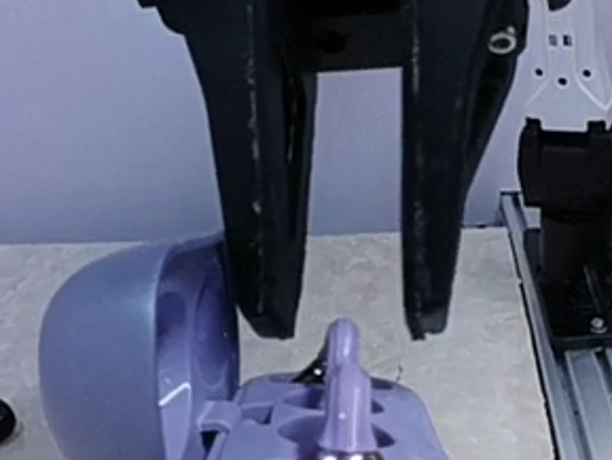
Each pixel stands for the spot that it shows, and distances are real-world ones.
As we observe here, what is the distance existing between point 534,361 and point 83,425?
1.569 ft

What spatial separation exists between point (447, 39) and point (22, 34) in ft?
2.637

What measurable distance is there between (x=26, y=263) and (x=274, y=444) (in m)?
0.748

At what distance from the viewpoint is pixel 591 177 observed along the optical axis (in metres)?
0.527

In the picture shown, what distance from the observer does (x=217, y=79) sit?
4.46 inches

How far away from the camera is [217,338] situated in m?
0.100

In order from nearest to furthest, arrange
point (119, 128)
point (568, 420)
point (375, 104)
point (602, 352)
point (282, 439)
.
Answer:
1. point (282, 439)
2. point (568, 420)
3. point (602, 352)
4. point (375, 104)
5. point (119, 128)

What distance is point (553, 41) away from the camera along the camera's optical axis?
0.504m

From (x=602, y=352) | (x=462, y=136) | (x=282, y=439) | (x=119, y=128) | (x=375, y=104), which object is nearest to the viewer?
(x=282, y=439)

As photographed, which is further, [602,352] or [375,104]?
[375,104]

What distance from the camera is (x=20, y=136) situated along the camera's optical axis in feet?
2.812

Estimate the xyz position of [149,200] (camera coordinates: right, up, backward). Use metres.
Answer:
(-0.183, 0.034, -0.862)

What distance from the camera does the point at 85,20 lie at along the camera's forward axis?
2.576ft

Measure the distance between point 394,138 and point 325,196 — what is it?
10.1 cm

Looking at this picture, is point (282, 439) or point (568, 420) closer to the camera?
point (282, 439)

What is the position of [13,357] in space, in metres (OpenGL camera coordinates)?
(-0.242, -0.108, -0.587)

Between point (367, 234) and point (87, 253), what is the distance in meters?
0.296

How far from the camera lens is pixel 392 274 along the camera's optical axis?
65.8cm

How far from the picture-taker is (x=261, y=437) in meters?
0.079

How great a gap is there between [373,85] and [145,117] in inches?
10.18

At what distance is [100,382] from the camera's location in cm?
8.1

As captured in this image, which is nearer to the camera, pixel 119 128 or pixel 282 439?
pixel 282 439

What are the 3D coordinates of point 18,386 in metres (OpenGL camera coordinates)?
(-0.223, -0.124, -0.546)
